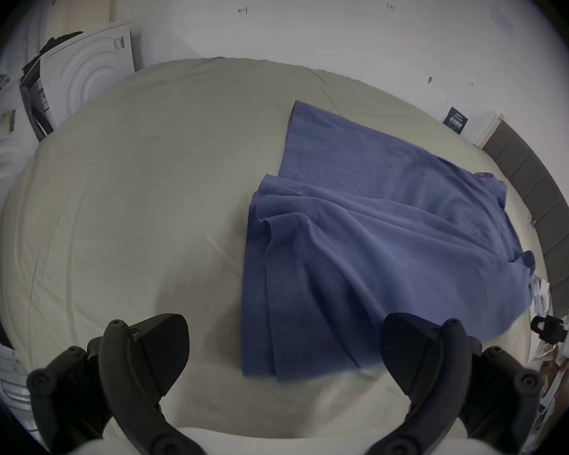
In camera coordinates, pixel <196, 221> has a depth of 14.8cm.
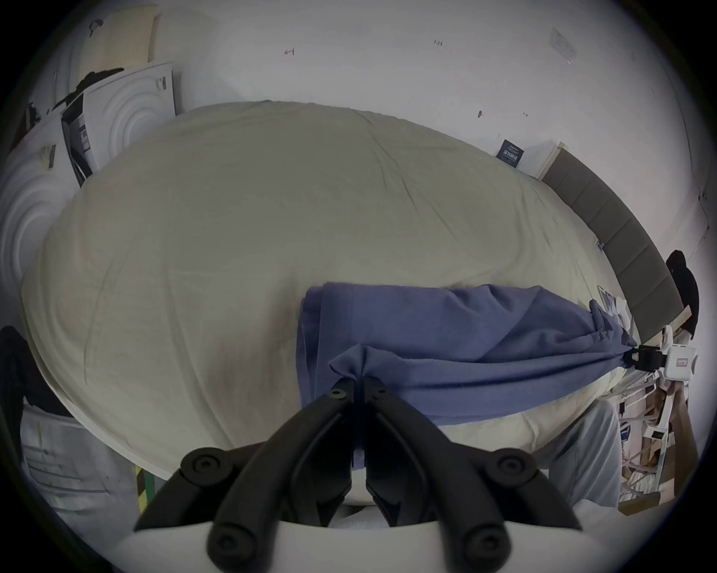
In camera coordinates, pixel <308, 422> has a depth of 6.6cm.
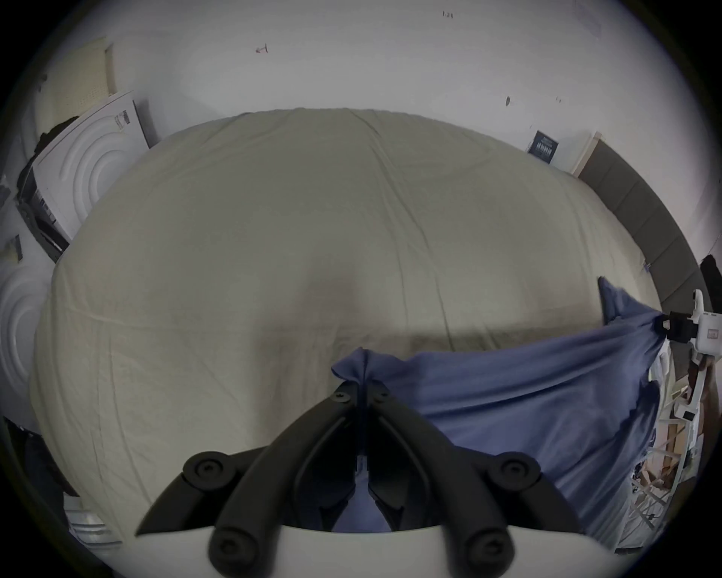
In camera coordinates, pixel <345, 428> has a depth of 7.6cm.
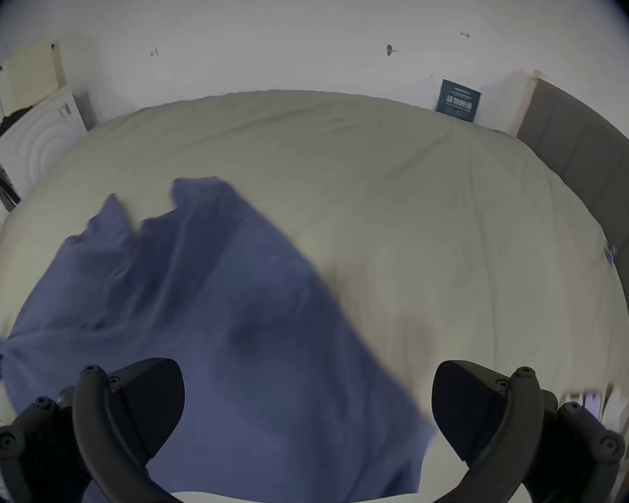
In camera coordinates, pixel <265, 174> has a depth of 29.2cm.
